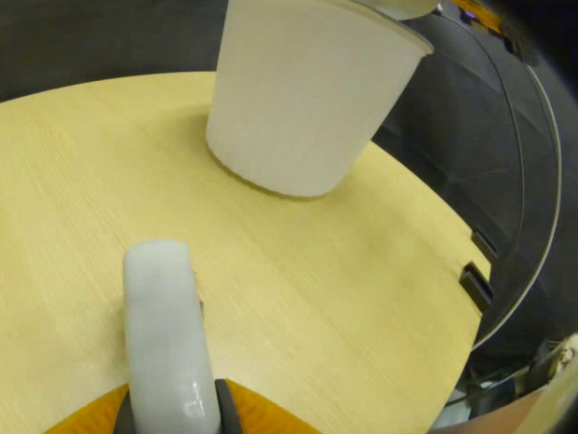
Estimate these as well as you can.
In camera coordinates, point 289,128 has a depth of 0.32 meters.
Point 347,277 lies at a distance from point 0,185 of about 0.42 meters.
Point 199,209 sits 0.31 meters from the camera.
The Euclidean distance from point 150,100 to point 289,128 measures 0.32 meters.
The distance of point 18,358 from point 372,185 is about 0.57 meters.
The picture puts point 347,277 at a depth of 0.34 meters.
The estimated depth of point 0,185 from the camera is 0.22 meters.
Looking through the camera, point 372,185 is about 0.54 meters away.
